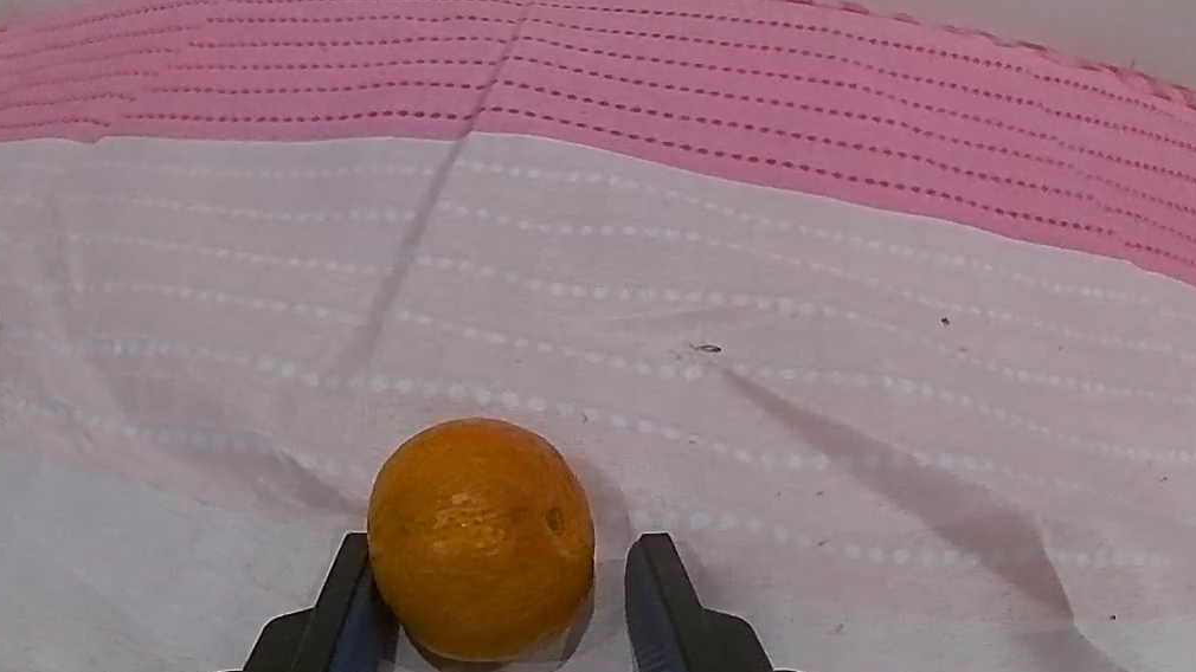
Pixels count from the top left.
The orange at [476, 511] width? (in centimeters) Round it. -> about 3 cm
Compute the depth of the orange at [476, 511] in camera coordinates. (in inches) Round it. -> about 4 in
